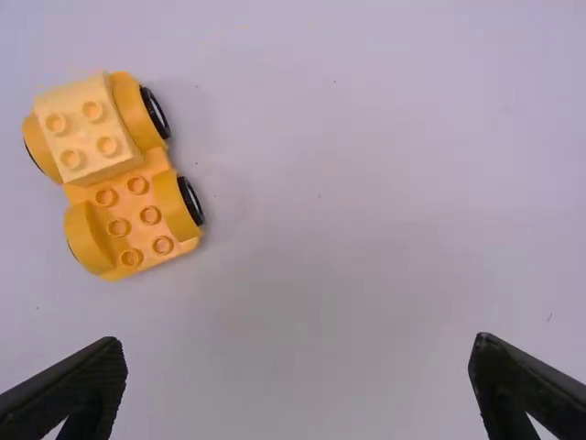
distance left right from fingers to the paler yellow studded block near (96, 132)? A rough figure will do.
Left 85mm
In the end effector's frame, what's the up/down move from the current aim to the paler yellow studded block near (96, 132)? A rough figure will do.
Up 42mm
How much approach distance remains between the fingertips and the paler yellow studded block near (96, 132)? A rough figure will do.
82mm
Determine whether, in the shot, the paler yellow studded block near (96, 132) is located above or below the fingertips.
Above
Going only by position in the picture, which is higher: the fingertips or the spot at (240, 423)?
The fingertips
